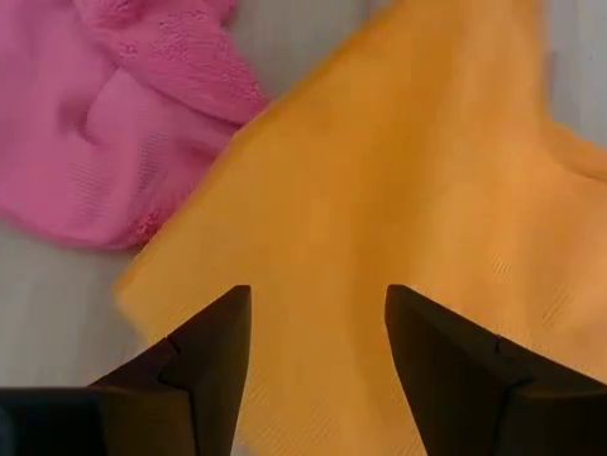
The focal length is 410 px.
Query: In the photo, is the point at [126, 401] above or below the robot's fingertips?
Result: below
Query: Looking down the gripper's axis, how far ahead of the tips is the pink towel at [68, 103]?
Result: 9.8 centimetres
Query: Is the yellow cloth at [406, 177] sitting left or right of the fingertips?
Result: right
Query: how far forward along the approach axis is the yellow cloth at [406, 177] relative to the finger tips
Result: 7.1 centimetres
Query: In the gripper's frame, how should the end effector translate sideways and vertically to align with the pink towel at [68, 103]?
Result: 11.1 centimetres to the left / 4.4 centimetres up
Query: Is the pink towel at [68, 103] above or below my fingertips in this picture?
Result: above
